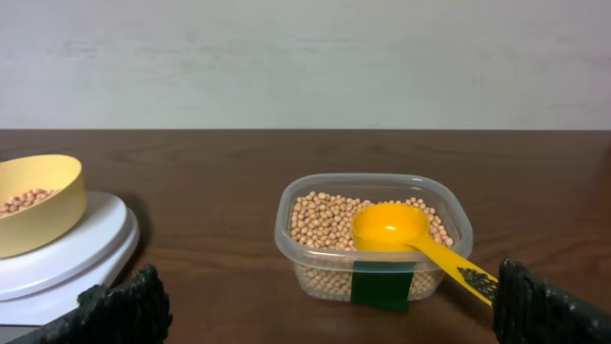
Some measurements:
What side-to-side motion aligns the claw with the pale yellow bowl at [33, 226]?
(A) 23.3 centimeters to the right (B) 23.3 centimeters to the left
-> (B)
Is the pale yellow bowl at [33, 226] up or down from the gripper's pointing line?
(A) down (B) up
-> (A)
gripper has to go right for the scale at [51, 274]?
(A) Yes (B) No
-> (B)
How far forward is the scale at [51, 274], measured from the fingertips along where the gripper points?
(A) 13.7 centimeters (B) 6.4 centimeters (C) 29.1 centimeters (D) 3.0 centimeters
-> (A)
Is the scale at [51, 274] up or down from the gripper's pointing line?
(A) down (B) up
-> (A)
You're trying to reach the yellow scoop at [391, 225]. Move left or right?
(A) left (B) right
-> (B)
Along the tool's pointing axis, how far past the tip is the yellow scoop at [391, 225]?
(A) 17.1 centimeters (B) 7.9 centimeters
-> (A)
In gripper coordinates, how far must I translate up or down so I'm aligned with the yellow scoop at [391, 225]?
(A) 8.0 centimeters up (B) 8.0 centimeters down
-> (B)
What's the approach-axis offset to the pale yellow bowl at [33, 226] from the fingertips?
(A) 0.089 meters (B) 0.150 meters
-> (B)
